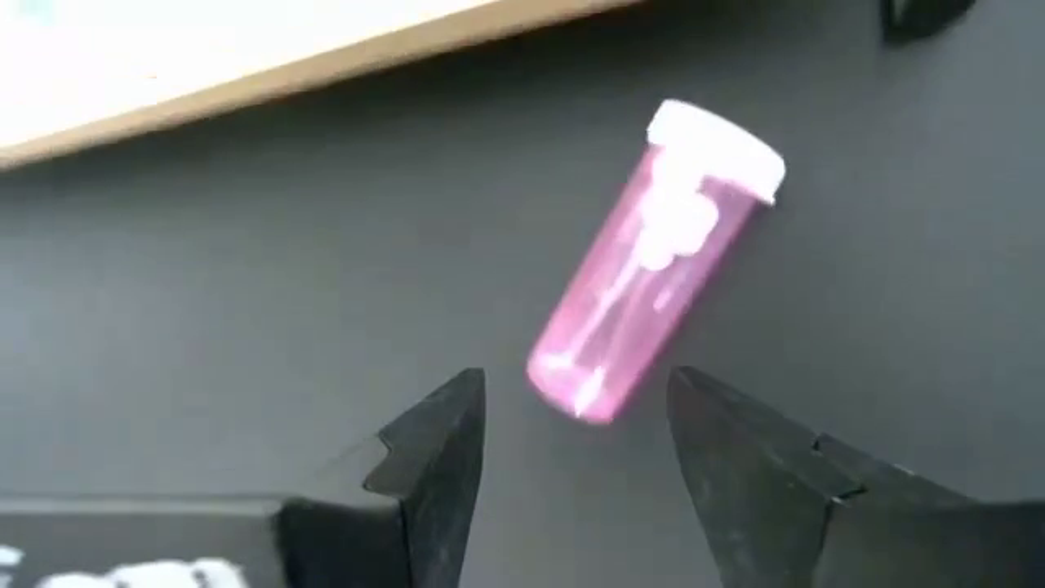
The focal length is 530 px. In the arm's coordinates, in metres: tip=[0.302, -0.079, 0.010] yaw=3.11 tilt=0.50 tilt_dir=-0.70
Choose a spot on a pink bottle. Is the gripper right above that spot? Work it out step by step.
Pink bottle: pixel (655, 260)
Where the gripper would land: (589, 376)
Error right in the picture ≈ 0.014 m
Error up in the picture ≈ 0.025 m
Picture right, in the arm's axes = (cos(yaw), sin(yaw)) = (cos(3.11), sin(3.11)) = (-1.000, 0.032)
Picture up, in the arm's axes = (-sin(yaw), cos(yaw)) = (-0.032, -1.000)
Move = error right · picture right + error up · picture up = 0.014 · (-1.000, 0.032) + 0.025 · (-0.032, -1.000) = (-0.015, -0.025) m
Goal = tip + move = (0.302, -0.079) + (-0.015, -0.025) = (0.287, -0.104) m
Length of the move = √((-0.015)² + (-0.025)²) = 0.029 m
Lined up (within 0.02 m)? 0.029 ≥ 0.02, so no
